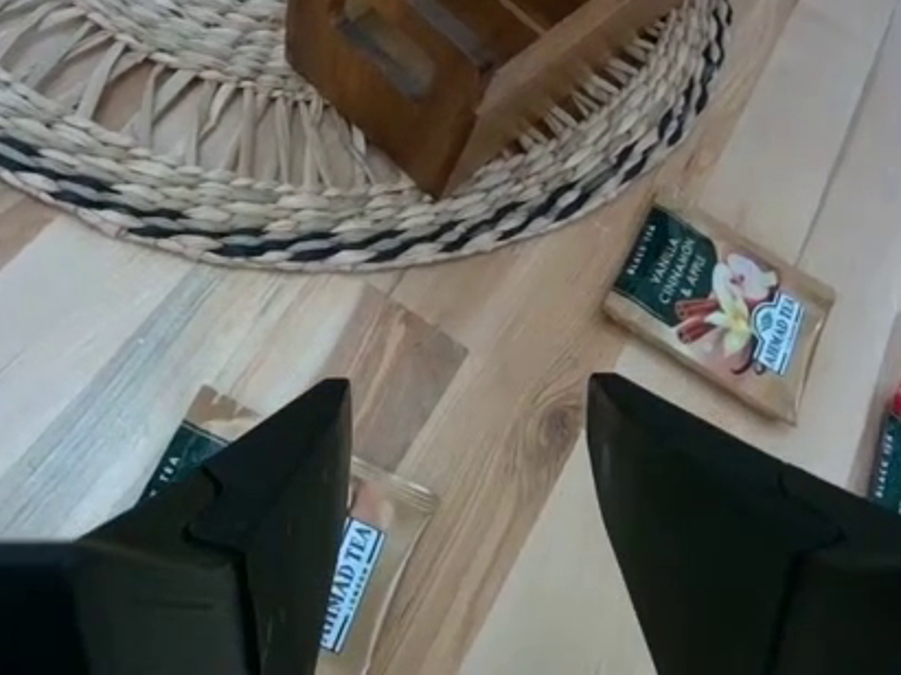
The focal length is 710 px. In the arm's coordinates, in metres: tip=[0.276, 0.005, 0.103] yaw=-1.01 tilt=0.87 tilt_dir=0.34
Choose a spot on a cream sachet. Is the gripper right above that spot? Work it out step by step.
Cream sachet: pixel (360, 542)
Going straight down, the gripper lands at: (356, 526)
Offset right in the image: about 0.001 m
Offset up in the image: about -0.004 m
Image right, in the arm's axes = (cos(yaw), sin(yaw)) = (cos(-1.01), sin(-1.01)) = (0.532, -0.847)
Image up, in the arm's axes = (-sin(yaw), cos(yaw)) = (0.847, 0.532)
Move = offset right * image right + offset up * image up = 0.001 * (0.532, -0.847) + (-0.004) * (0.847, 0.532) = (-0.003, -0.003) m
Target = tip + move = (0.276, 0.005) + (-0.003, -0.003) = (0.273, 0.002) m
Length of the move = sqrt((-0.003)^2 + (-0.003)^2) = 0.004 m
Lined up (within 0.02 m)? 0.004 < 0.02, so yes
